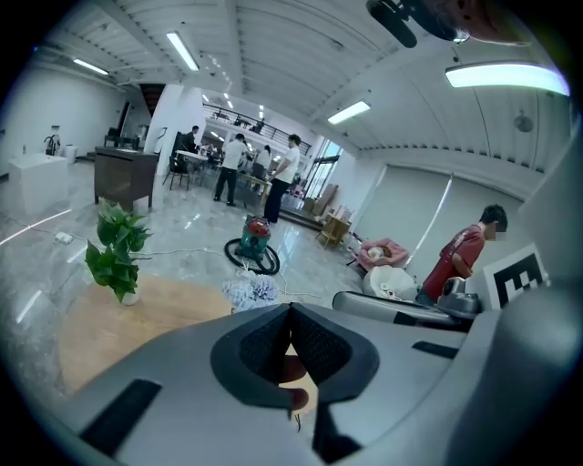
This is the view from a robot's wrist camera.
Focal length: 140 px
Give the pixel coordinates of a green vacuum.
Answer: (x=257, y=241)
